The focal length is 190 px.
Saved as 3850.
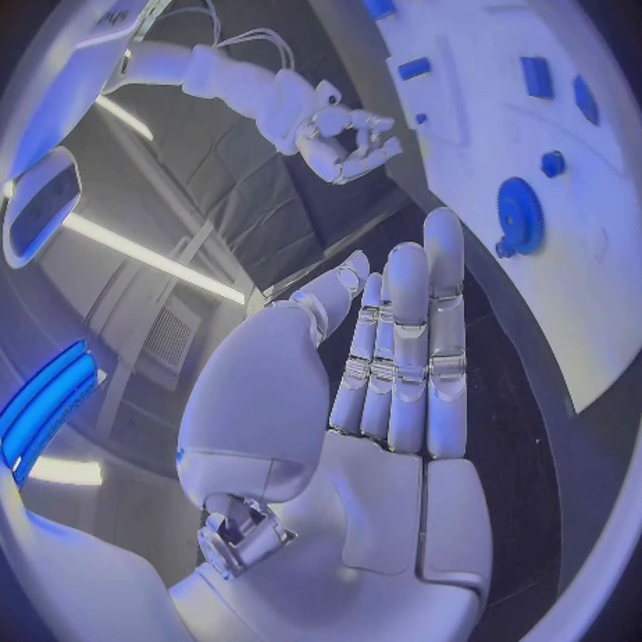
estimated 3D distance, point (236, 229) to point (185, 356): 106.1 cm
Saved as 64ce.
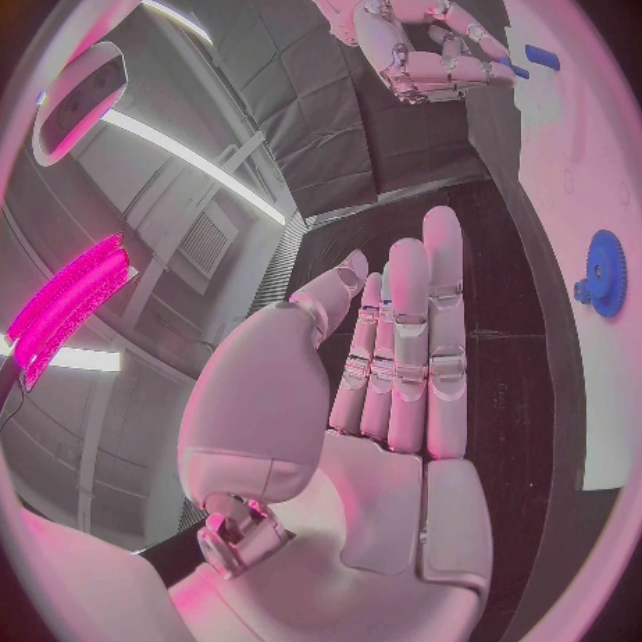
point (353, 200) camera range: 109.9 cm
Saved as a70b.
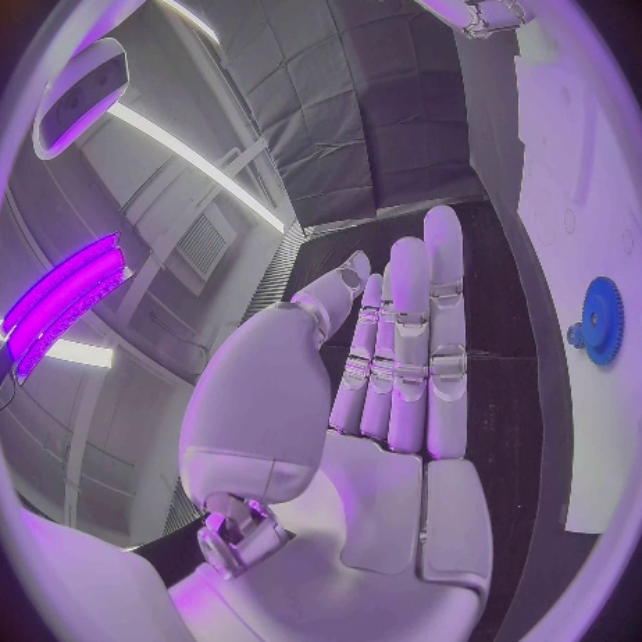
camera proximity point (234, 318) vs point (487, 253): point (487, 253)
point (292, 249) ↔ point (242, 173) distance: 138.9 cm
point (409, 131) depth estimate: 69.5 cm
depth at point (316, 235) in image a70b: 128.3 cm
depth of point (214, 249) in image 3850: 219.9 cm
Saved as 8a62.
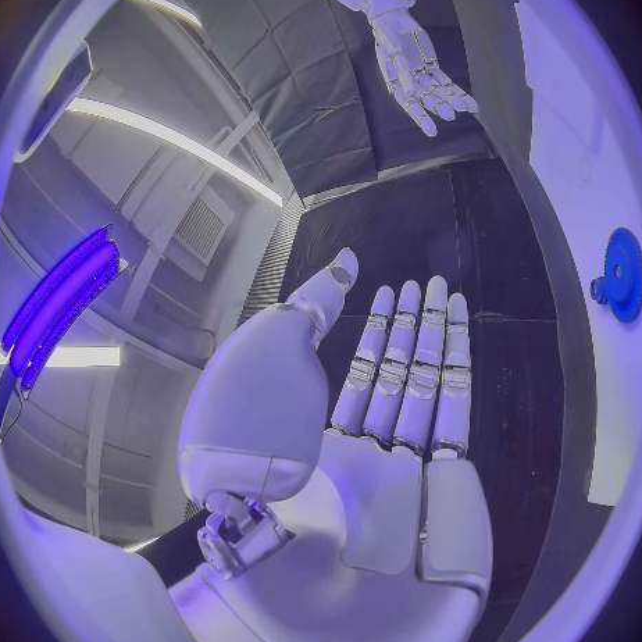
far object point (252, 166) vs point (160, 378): point (252, 166)
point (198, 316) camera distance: 144.2 cm
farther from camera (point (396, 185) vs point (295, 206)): point (295, 206)
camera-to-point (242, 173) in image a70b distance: 192.6 cm
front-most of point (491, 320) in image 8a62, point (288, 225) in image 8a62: point (491, 320) in image 8a62
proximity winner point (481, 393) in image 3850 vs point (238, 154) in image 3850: point (481, 393) in image 3850
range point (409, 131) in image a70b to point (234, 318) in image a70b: 174.7 cm
